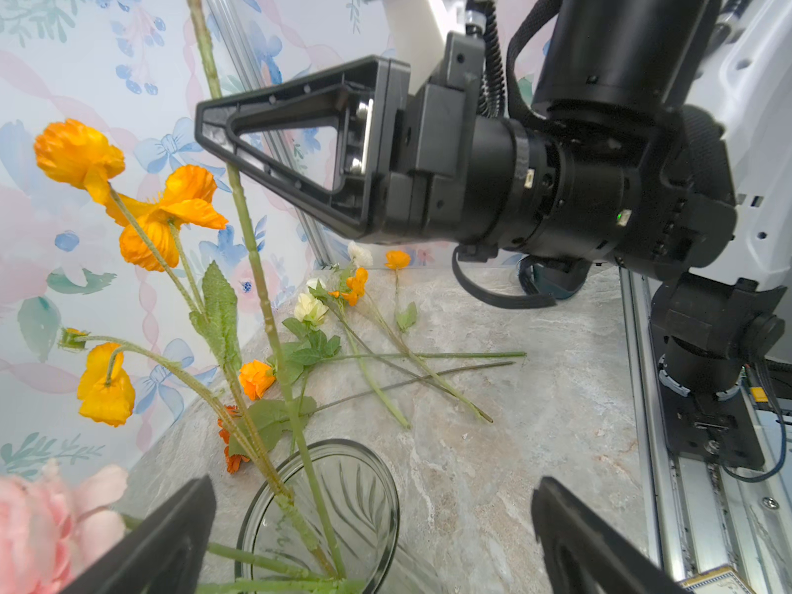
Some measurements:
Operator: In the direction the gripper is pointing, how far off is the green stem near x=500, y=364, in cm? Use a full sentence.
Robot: In the gripper's forward direction, the gap from the tips to the green stem near x=500, y=364 measures 34.3 centimeters.
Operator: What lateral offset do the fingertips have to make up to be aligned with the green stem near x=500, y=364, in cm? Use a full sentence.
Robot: For the fingers to line up with the green stem near x=500, y=364, the hand should shift 19.1 centimeters right.
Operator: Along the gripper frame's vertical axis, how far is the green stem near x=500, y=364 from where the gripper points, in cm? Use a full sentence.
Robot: The up/down offset of the green stem near x=500, y=364 from the tool axis, in the tool frame, is 21.4 centimeters down.
